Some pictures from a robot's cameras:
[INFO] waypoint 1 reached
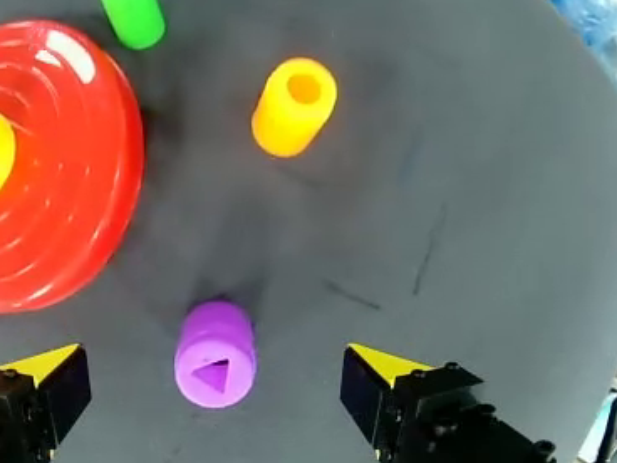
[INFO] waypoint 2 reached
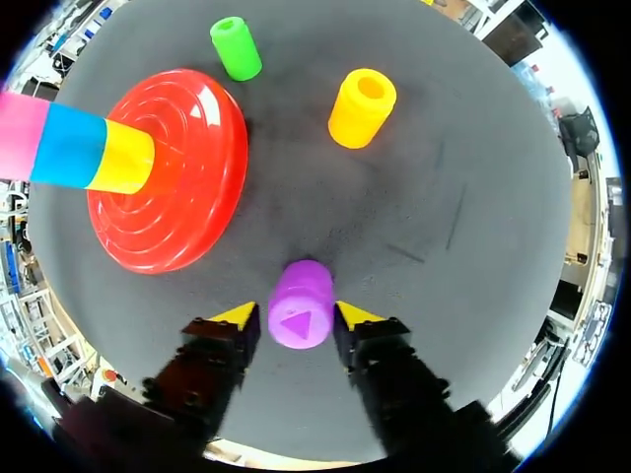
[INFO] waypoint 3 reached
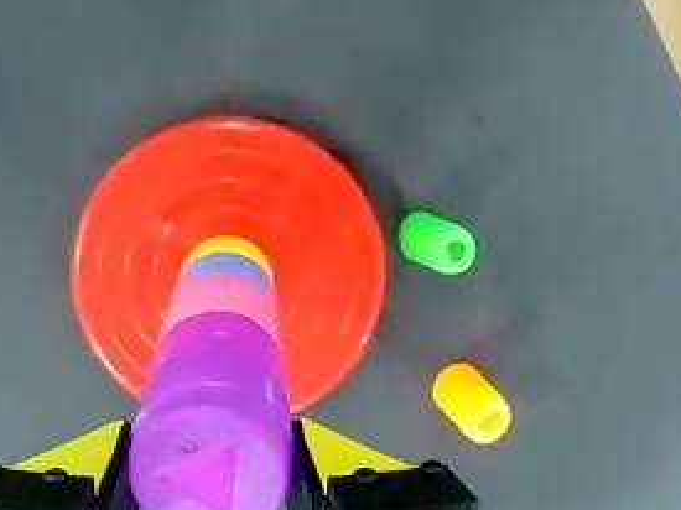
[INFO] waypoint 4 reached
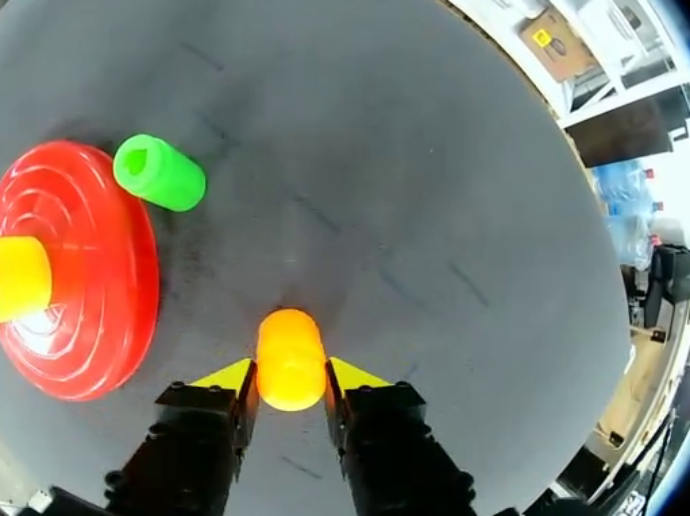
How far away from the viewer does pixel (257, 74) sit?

Looks like 5.2 inches.

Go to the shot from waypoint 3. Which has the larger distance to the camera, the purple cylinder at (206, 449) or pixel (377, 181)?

That's pixel (377, 181).

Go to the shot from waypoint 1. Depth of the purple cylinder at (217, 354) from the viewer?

Close to 4.8 inches.

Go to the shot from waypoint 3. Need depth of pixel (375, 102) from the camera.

Looks like 11.1 inches.

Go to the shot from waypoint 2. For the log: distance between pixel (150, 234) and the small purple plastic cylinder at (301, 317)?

4.5 inches or so.

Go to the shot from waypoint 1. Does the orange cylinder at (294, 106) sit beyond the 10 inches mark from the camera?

No.

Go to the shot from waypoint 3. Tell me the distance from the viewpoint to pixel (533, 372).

Roughly 12.9 inches.

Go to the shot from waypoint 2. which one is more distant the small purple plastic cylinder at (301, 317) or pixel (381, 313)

Pixel (381, 313) is the more distant one.

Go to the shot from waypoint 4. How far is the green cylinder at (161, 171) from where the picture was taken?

3.4 inches or so.

